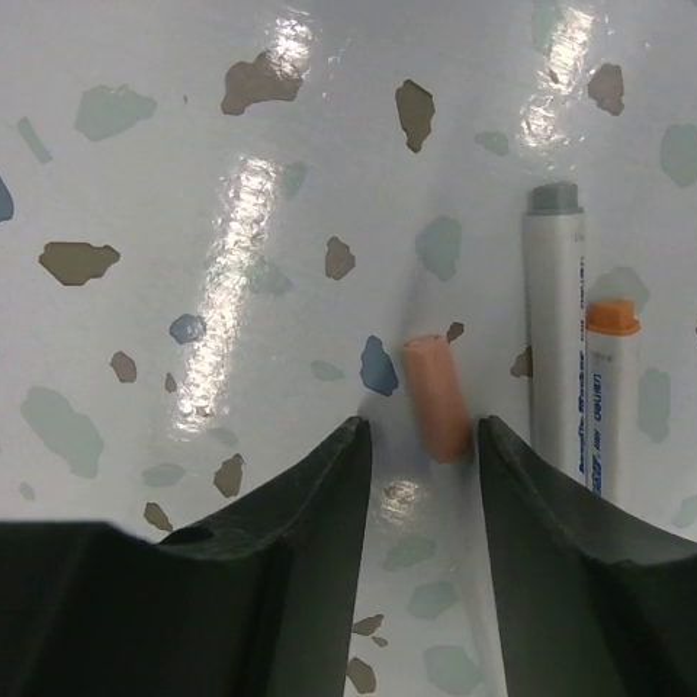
How long is the short salmon-pink stub at its longest point? No need to be exact.
4 centimeters
Now find how far the orange cap located at (613,317) is from the grey cap located at (553,199). No need to be exact.
3 centimeters
